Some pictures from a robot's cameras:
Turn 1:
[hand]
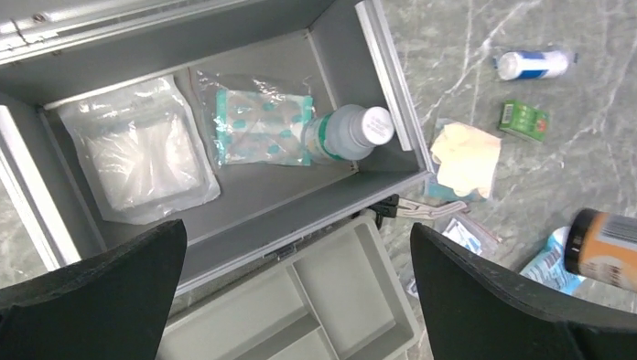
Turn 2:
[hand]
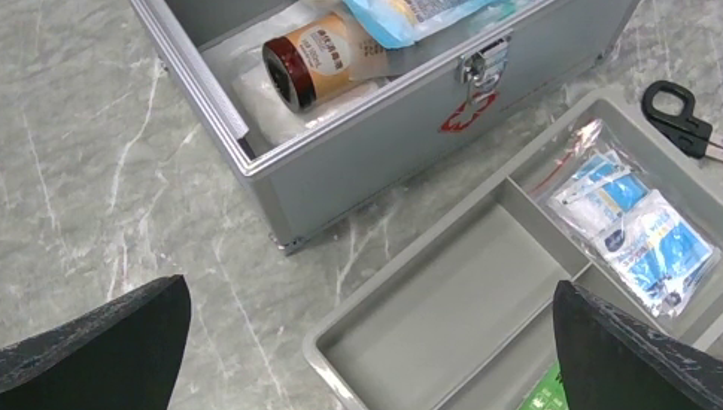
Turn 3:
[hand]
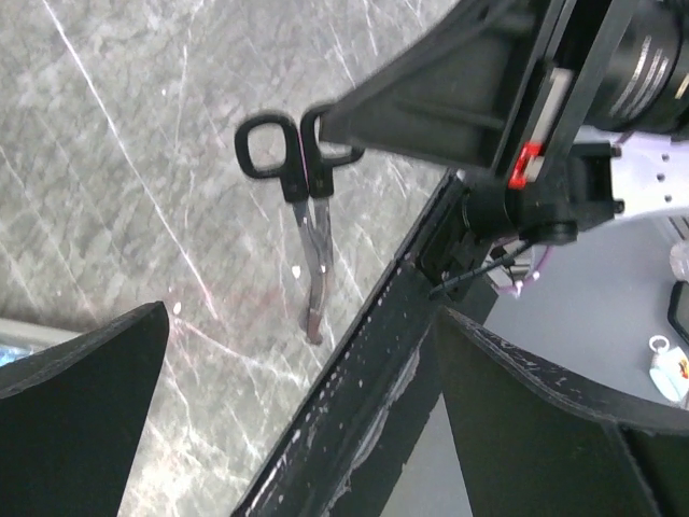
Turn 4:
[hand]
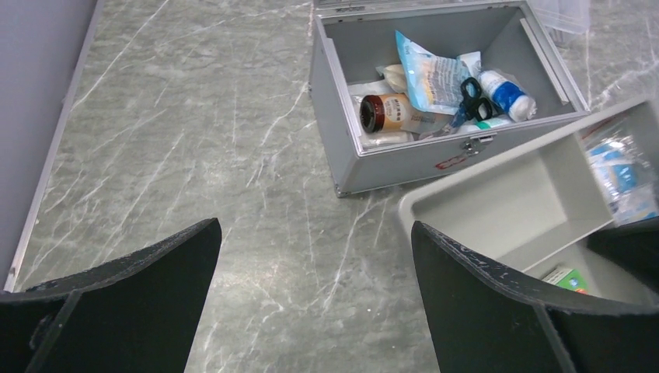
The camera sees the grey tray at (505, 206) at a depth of 9.9 inches.
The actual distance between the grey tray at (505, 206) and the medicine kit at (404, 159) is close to 4.1 inches.
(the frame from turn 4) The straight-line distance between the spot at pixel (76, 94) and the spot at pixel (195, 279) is 16.0 inches.
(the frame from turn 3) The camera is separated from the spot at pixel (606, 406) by 2.9 inches.
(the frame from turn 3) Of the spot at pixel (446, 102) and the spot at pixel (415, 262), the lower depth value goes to the spot at pixel (446, 102).
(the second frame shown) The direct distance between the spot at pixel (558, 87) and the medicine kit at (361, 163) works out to 6.6 inches.
